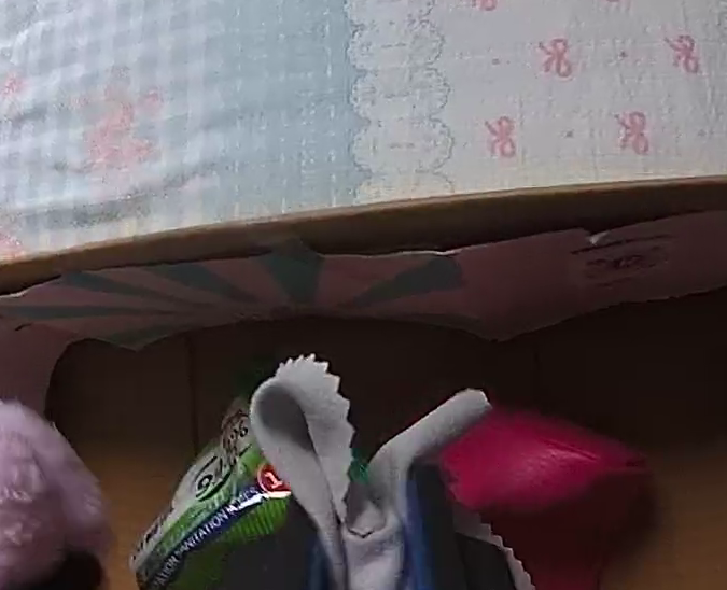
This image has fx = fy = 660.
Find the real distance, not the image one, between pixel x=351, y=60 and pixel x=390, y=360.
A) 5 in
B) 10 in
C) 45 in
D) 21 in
A
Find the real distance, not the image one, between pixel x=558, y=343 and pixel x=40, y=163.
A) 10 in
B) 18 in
A
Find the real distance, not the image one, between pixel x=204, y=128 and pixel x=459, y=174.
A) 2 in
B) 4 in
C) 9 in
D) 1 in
B
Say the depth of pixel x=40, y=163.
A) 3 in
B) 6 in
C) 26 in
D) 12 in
D
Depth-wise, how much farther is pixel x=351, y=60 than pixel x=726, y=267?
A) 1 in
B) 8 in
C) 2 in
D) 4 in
D
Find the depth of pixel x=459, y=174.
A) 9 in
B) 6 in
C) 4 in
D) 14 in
A
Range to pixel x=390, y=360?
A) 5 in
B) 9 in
B
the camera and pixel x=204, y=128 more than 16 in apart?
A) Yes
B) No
B
